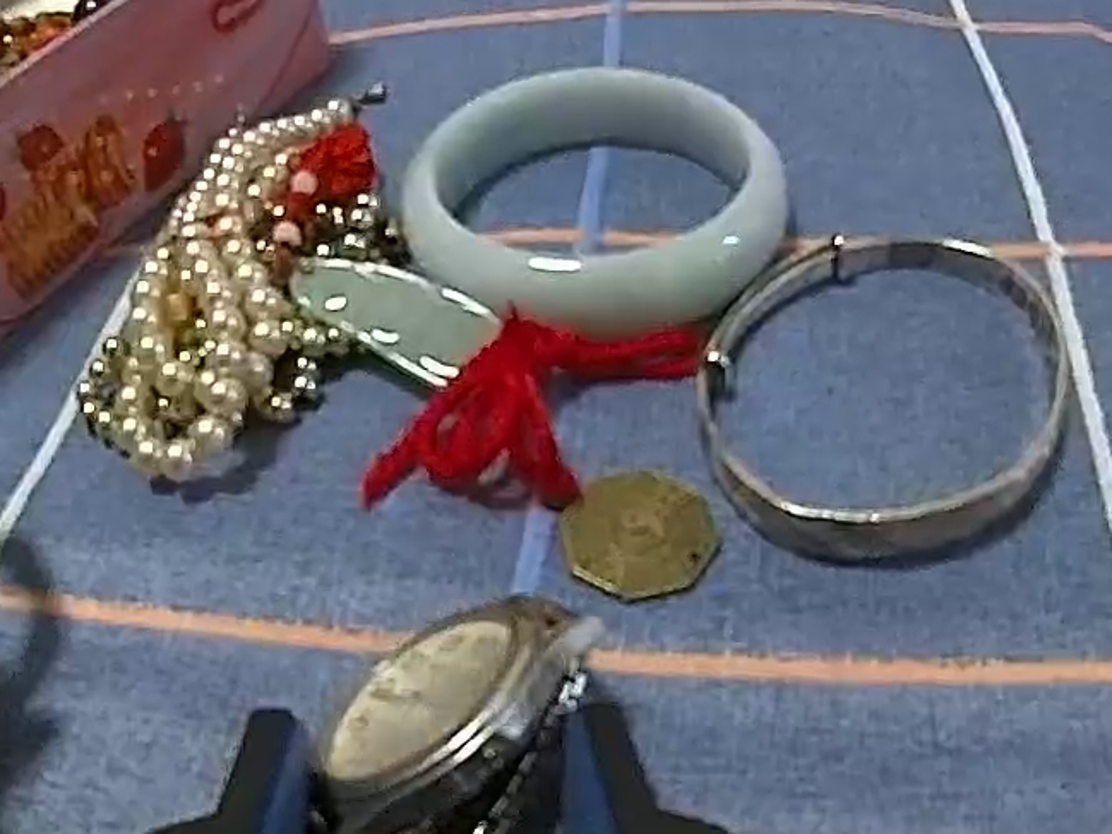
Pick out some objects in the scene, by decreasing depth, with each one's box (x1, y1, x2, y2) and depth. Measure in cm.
- pearl necklace: [77, 92, 392, 485]; 17.5 cm
- pale jade bangle: [399, 67, 788, 339]; 16.9 cm

